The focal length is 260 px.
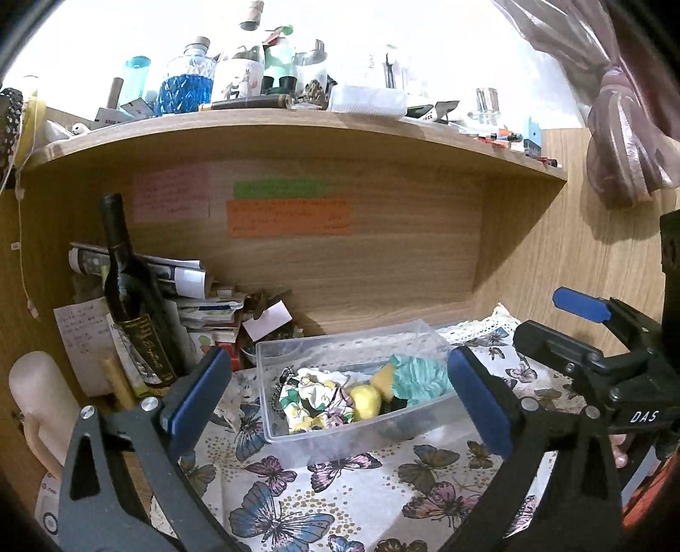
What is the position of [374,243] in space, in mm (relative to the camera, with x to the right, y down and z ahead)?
(63, -57, 474)

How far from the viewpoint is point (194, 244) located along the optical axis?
1.255 feet

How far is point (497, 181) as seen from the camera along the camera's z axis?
0.457 meters

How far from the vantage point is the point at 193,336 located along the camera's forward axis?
30.7 cm

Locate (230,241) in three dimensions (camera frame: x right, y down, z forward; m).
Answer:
(-0.180, -0.055, 0.400)

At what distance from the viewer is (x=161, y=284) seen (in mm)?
270

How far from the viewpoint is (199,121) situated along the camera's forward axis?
0.528 feet

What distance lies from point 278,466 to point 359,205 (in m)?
0.408

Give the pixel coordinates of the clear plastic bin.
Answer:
(353, 408)

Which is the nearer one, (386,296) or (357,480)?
(357,480)

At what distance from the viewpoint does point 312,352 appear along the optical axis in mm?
374

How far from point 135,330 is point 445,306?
583mm

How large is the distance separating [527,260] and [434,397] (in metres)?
0.341

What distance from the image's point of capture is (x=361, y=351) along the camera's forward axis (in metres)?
0.430

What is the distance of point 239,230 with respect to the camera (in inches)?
15.74

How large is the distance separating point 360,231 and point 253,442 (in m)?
0.371

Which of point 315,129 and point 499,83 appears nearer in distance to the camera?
point 315,129

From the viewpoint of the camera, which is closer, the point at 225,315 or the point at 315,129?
the point at 315,129
